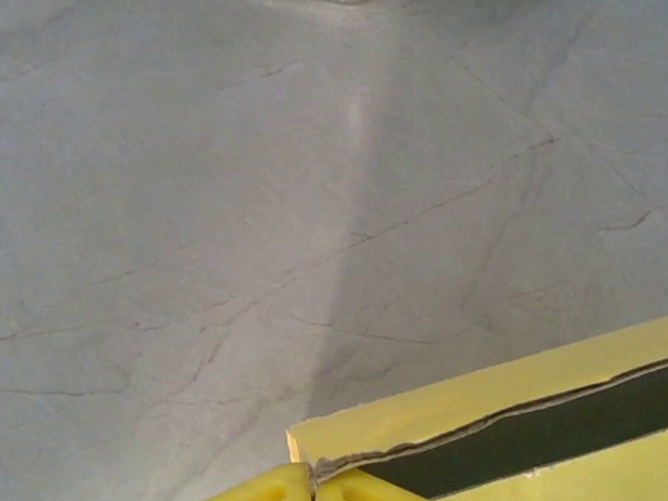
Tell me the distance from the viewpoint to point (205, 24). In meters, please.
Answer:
0.245
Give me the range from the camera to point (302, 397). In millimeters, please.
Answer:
224
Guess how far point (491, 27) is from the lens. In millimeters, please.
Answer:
270
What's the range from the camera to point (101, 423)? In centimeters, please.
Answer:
20.9
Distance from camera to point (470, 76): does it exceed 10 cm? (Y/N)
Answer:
Y
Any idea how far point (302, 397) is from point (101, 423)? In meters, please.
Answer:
0.076
